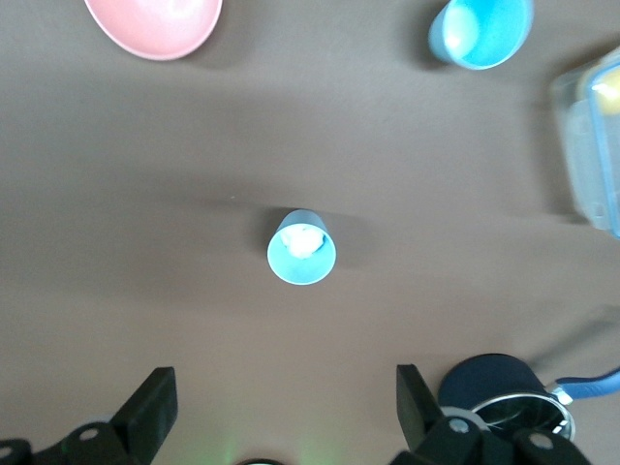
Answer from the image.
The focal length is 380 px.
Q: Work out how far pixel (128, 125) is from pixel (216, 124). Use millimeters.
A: 108
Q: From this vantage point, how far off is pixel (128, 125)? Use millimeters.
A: 453
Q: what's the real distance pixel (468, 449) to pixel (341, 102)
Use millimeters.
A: 407
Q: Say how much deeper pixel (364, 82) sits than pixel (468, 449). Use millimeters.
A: 340
